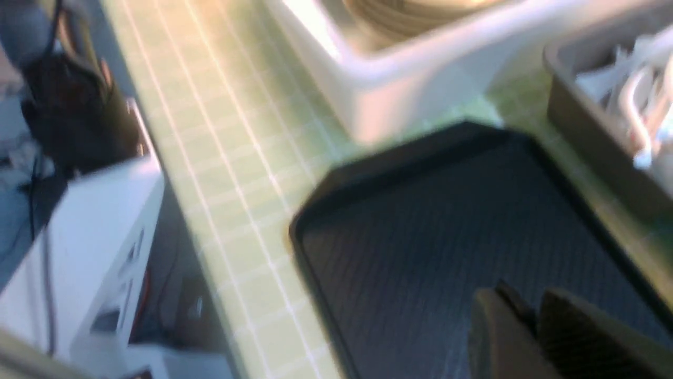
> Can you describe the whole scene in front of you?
A dark, empty tray sits on a light green surface marked with a grid of pale lines. Beyond it are a white container with something tan inside and a grey bin holding whitish items. Past the edge of the surface on the left there are blurry dark and white objects, and a dark shape pokes in at the bottom right.
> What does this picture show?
It shows a blurry view of an empty black tray on a pale green gridded surface, with a white container and a grey bin of items beside it.
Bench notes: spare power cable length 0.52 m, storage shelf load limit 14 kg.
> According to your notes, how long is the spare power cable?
The spare power cable is 0.52 m long.
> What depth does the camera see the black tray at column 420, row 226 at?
505 mm.
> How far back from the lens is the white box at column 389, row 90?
475 mm.
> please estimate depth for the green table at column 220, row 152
550 mm.
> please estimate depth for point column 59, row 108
445 mm.
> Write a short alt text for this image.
Blurred view of an empty black tray and two containers on a pale green gridded surface.
